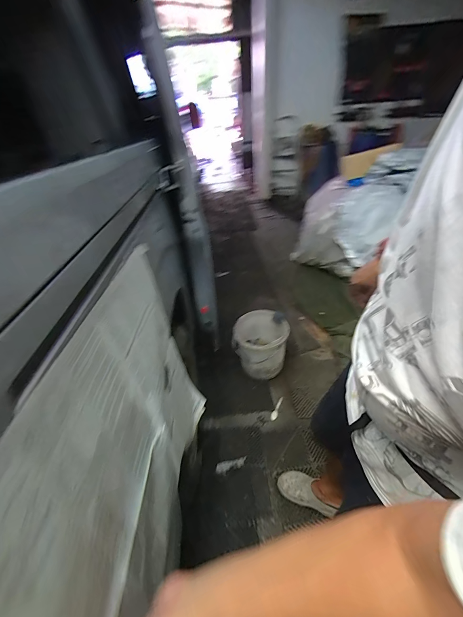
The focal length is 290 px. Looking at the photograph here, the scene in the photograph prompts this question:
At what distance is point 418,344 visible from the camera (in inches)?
12.14

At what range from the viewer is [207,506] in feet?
3.777

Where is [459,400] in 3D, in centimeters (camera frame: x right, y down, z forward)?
(18.8, 7.6, 23.7)

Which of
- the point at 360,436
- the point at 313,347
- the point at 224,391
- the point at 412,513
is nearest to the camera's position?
the point at 412,513

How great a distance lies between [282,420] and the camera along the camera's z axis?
1.479 meters

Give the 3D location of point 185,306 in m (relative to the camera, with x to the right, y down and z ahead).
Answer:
(-0.215, -0.010, 1.347)

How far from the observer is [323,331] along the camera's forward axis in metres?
1.978

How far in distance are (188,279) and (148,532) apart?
38.03 inches

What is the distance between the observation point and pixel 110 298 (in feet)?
1.558

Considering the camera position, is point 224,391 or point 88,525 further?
point 224,391

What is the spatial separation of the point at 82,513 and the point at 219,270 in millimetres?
2587

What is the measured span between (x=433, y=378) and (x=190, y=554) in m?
1.128

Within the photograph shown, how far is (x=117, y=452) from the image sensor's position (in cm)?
40.3

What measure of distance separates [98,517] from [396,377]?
0.378 meters

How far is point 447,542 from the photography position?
0.674ft

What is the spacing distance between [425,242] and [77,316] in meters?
0.399

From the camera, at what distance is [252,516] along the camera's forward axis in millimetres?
1128

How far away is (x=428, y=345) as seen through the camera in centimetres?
30.0

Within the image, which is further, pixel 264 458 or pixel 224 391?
pixel 224 391

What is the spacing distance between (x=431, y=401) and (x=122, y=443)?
0.402 m

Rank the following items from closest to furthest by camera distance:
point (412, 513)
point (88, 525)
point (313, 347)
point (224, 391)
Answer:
point (412, 513), point (88, 525), point (224, 391), point (313, 347)

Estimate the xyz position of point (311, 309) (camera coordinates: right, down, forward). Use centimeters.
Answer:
(60.8, 0.5, 218.7)

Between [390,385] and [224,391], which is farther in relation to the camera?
[224,391]
